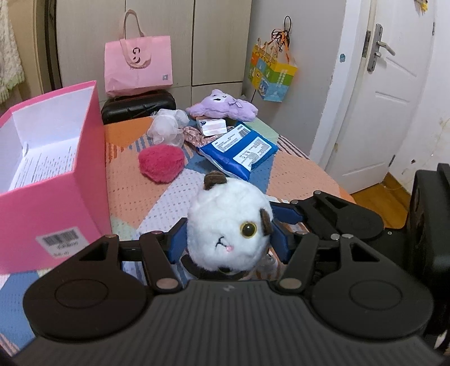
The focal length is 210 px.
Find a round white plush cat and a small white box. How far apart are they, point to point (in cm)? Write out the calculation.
Round white plush cat: pixel (229, 229), depth ≈ 12.8 cm
Small white box: pixel (211, 125), depth ≈ 33.7 cm
Difference in the image plane ≈ 11.6 cm
Depth difference = 33.7 - 12.8 = 20.9 cm
Distance = sqrt(difference in the image plane^2 + depth difference^2) = sqrt(11.6^2 + 20.9^2) = 23.9 cm
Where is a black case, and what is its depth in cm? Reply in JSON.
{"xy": [137, 108], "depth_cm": 82.1}
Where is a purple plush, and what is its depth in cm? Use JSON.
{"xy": [222, 105], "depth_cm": 35.2}
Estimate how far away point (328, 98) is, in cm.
71.7
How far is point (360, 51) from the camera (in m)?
0.606
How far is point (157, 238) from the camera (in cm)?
10.5
